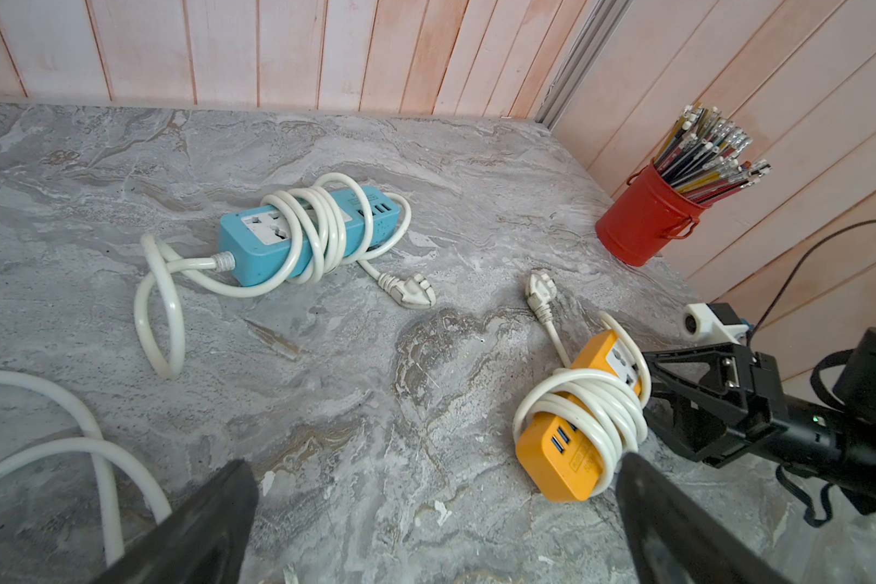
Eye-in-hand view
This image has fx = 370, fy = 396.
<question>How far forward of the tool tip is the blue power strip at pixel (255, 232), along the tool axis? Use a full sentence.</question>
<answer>Looking down the gripper's axis, the fingertips are behind the blue power strip at pixel (255, 232) by 18.1 cm.</answer>
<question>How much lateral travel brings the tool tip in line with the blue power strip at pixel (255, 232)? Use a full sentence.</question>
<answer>The left-right offset of the blue power strip at pixel (255, 232) with respect to the end effector is 12.9 cm to the left.</answer>
